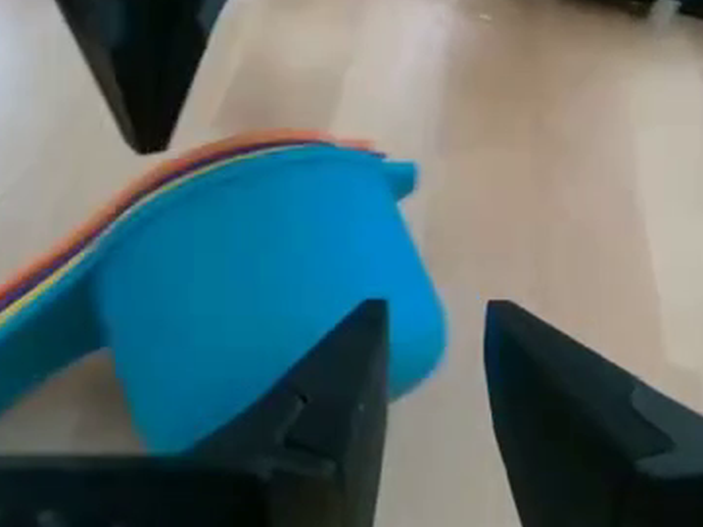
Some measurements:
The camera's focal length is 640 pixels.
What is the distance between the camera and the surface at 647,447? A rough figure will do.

6 cm.

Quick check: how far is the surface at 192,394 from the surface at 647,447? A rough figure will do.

9 cm.

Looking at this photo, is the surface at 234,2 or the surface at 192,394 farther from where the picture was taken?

The surface at 234,2.

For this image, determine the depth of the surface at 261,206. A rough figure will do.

14 cm.

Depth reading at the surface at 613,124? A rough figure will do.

30 cm.

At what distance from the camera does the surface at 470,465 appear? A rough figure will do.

20 cm.

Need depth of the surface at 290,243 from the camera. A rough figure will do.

14 cm.

